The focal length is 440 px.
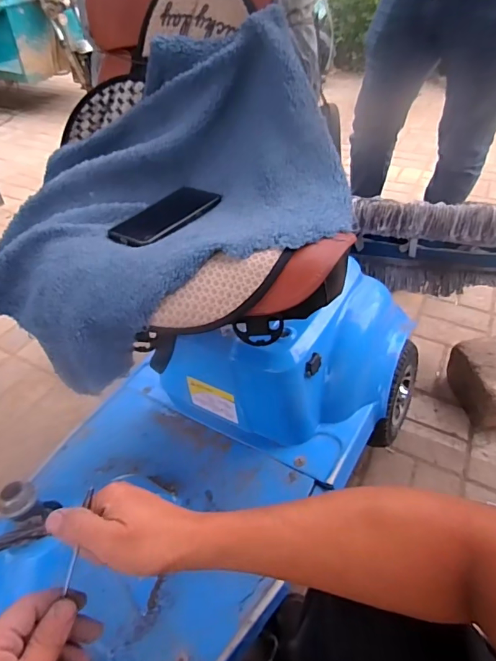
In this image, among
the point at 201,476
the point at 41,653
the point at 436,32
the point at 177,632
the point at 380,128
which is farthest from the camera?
the point at 380,128

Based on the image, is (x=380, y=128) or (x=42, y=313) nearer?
(x=42, y=313)

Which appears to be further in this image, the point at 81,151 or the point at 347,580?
the point at 81,151

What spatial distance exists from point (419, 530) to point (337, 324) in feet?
1.58

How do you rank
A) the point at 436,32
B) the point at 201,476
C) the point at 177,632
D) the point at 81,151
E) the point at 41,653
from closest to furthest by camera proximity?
1. the point at 41,653
2. the point at 177,632
3. the point at 81,151
4. the point at 201,476
5. the point at 436,32

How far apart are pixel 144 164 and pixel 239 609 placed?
0.62 metres

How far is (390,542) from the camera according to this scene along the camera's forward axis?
1.086 ft

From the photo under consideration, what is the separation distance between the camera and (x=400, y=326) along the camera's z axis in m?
0.82

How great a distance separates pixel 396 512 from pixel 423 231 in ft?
2.29

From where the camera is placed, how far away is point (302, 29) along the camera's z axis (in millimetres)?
607

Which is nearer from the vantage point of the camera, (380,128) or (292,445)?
(292,445)

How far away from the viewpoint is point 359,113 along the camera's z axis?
4.015ft

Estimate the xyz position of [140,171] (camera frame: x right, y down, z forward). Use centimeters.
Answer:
(-15.9, -23.9, 63.1)

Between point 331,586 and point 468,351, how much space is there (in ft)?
2.77

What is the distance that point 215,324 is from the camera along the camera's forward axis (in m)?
0.51

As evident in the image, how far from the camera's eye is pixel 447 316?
1257mm

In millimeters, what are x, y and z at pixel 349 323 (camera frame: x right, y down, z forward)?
(185, -18, 797)

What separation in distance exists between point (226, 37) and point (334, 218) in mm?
331

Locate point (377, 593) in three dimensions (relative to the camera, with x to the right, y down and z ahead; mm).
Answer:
(92, 185, 326)

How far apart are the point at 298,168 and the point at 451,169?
77.9 cm

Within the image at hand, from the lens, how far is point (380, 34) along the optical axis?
1.04 m

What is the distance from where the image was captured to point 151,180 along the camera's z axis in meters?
0.65

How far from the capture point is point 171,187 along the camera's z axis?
673 mm
